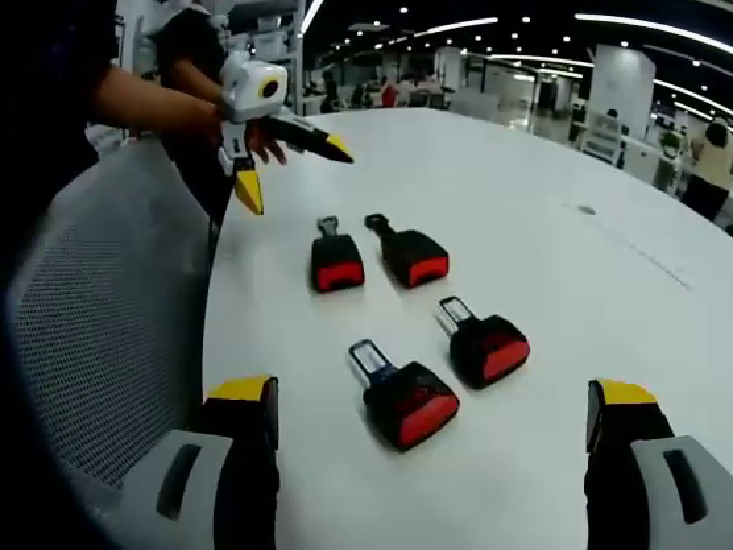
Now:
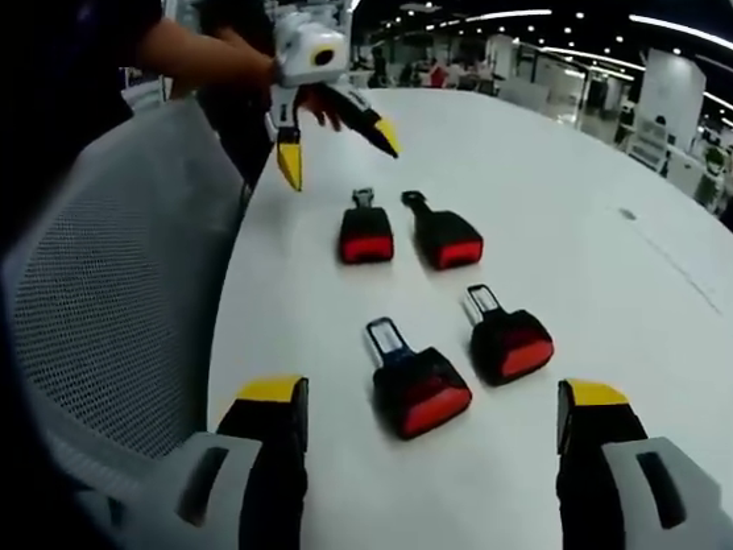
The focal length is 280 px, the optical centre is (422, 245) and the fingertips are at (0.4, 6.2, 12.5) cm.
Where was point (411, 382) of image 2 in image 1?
[399, 396]
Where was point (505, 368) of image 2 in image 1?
[486, 372]
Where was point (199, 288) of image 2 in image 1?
[178, 330]
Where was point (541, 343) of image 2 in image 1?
[516, 344]
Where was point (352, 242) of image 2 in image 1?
[323, 270]
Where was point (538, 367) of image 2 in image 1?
[516, 367]
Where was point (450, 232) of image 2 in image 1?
[416, 251]
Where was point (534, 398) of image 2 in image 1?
[518, 397]
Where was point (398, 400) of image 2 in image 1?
[389, 414]
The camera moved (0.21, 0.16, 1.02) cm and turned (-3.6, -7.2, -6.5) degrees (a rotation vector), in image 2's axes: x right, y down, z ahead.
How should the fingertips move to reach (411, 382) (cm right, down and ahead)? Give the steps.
Same point in image 1: (399, 396)
Lens distortion: too large to triangulate
Depth ≈ 15.1 cm
Right of the camera ≈ -0.7 cm
Down from the camera ≈ 8.0 cm
From the fingertips = (right, down, depth) − fingertips = (-0.7, 8.0, 15.1) − (0.4, 6.2, 12.5) = (-1.1, 1.8, 2.6) cm
If I closed now, would that point be between the fingertips? no
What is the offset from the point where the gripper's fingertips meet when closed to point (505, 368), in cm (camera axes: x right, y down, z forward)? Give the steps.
Same point in image 1: (486, 372)
Lens distortion: too large to triangulate
Depth ≈ 16.8 cm
Right of the camera ≈ 5.5 cm
Down from the camera ≈ 8.2 cm
From the fingertips = (right, down, depth) − fingertips = (5.5, 8.2, 16.8) − (0.4, 6.2, 12.5) = (5.1, 2.0, 4.3) cm
If I closed now, would that point be between the fingertips? no
